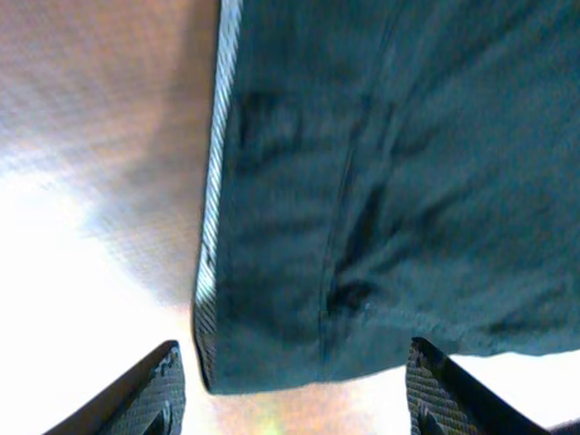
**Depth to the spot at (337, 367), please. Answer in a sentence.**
Measured from the camera, the spot at (337, 367) is 203 mm away.

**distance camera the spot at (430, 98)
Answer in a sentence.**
The camera is separated from the spot at (430, 98) by 128 mm.

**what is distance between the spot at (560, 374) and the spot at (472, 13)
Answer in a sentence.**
Measured point to point, the spot at (560, 374) and the spot at (472, 13) are 273 mm apart.

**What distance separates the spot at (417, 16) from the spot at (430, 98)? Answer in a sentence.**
Measured in 3D, the distance from the spot at (417, 16) to the spot at (430, 98) is 27 mm.

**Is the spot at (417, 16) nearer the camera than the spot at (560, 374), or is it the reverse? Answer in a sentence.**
From the camera's viewpoint, the closer of the spot at (417, 16) and the spot at (560, 374) is the spot at (417, 16).

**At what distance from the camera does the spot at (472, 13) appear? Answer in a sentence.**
Seen from the camera, the spot at (472, 13) lies at a depth of 114 mm.

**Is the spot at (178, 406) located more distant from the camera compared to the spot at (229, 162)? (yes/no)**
No.

